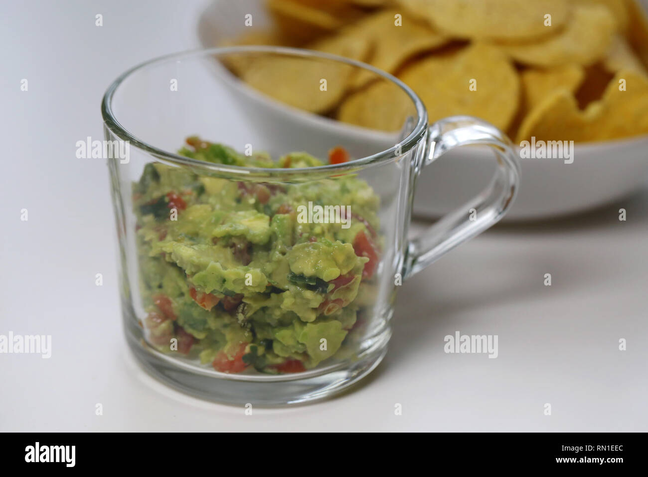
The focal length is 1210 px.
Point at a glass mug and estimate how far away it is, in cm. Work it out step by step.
Position in the image: (273, 225)
Opposite edges: (124, 329), (422, 108)
Apparent size = √((422 − 124)² + (329 − 108)²) = 371 px
Actual size ≈ 10.7 cm
Distance = focal length × actual size / apparent size = 1210 × 10.7 / 371 = 34.9 cm
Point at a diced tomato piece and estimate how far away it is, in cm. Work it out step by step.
Position in the image: (366, 252)
Opposite edges: (360, 231), (371, 277)
Apparent size = √((371 − 360)² + (277 − 231)²) = 47 px
Actual size ≈ 1.3 cm
Distance = focal length × actual size / apparent size = 1210 × 1.3 / 47 = 33.5 cm
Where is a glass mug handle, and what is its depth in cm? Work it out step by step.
Position in the image: (481, 203)
Opposite edges: (410, 276), (490, 124)
Apparent size = √((490 − 410)² + (276 − 124)²) = 172 px
Actual size ≈ 5.4 cm
Distance = focal length × actual size / apparent size = 1210 × 5.4 / 172 = 38.0 cm
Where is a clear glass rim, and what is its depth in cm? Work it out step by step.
Position in the image: (261, 170)
Opposite edges: (101, 108), (425, 124)
Apparent size = √((425 − 101)² + (124 − 108)²) = 324 px
Actual size ≈ 9.0 cm
Distance = focal length × actual size / apparent size = 1210 × 9.0 / 324 = 33.6 cm
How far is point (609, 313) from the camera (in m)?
0.419
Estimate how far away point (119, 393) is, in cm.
36.0
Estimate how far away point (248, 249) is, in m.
0.332
